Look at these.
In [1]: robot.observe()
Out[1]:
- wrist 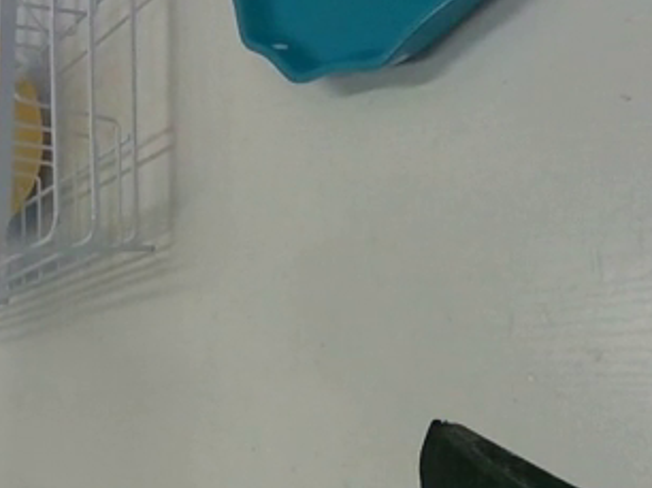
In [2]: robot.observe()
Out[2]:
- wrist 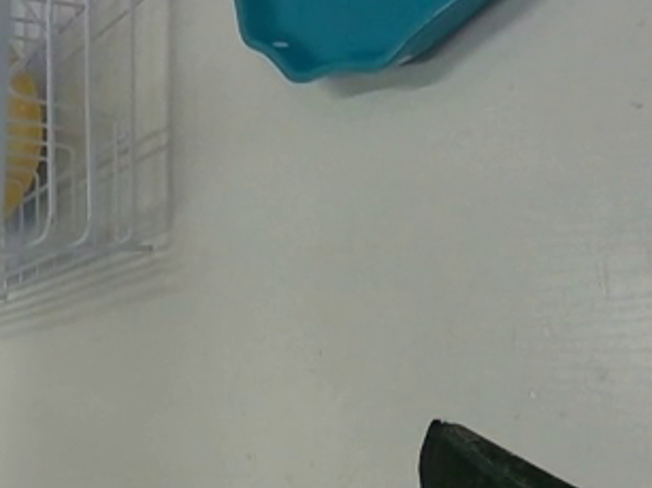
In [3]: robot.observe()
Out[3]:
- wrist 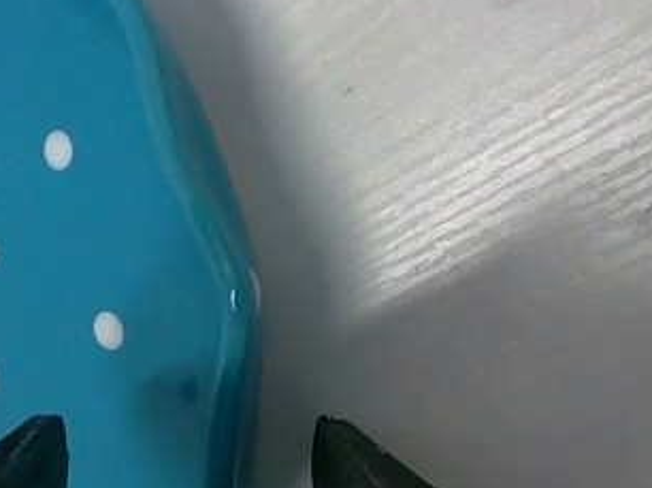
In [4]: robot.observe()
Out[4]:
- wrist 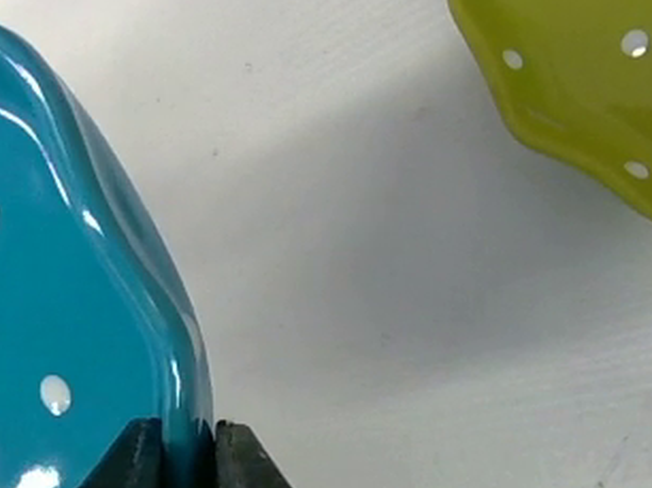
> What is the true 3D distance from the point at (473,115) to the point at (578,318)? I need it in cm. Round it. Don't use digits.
eight centimetres
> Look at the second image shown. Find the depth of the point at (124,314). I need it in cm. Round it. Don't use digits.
fifty-one centimetres
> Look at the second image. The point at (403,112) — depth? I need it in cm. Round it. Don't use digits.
thirty-six centimetres
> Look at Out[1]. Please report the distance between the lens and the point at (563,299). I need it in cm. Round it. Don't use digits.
thirty centimetres
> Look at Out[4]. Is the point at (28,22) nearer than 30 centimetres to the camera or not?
no
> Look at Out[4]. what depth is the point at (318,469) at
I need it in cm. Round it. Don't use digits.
thirty-four centimetres
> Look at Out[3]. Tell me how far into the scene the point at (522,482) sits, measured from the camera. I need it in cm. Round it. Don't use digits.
fourteen centimetres
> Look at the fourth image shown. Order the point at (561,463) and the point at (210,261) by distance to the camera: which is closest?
the point at (561,463)
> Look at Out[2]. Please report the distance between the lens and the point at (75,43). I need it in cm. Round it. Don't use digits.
sixty-two centimetres
